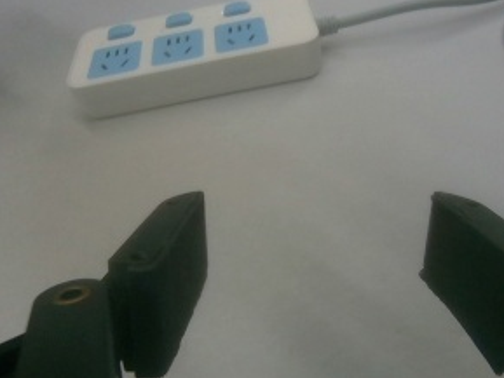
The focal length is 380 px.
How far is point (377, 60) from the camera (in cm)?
26.7
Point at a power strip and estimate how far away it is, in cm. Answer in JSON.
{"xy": [224, 47], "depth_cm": 24.3}
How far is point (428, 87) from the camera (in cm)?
24.5
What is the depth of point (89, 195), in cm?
22.3
